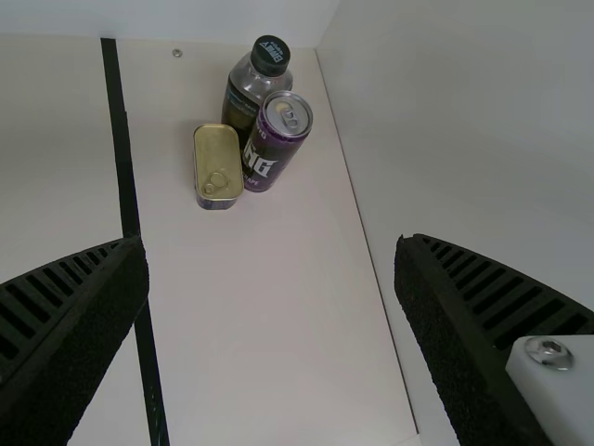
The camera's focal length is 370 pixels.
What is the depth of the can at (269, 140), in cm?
40.1
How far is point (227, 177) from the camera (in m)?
0.44
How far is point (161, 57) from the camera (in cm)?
51.3
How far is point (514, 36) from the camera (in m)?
0.30
